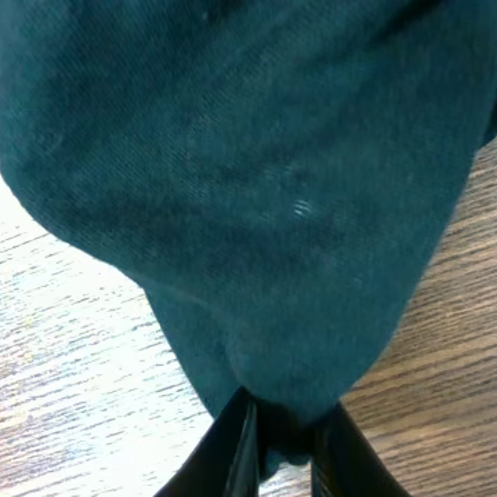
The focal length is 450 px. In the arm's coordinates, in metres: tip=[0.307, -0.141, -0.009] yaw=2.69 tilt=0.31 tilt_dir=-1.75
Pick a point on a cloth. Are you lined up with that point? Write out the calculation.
Cloth: at (238, 138)
Going straight down, the gripper lands at: (283, 407)
Offset right in the image ≈ -0.007 m
Offset up in the image ≈ 0.056 m
Image right, in the arm's axes = (cos(yaw), sin(yaw)) = (cos(2.69), sin(2.69)) = (-0.900, 0.436)
Image up, in the arm's axes = (-sin(yaw), cos(yaw)) = (-0.436, -0.900)
Move = offset right * image right + offset up * image up = -0.007 * (-0.900, 0.436) + 0.056 * (-0.436, -0.900) = (-0.018, -0.053) m
Goal = tip + move = (0.307, -0.141) + (-0.018, -0.053) = (0.289, -0.194) m
Distance to move = sqrt((-0.018)^2 + (-0.053)^2) = 0.056 m
Lined up (within 0.02 m)? 0.056 >= 0.02, so no
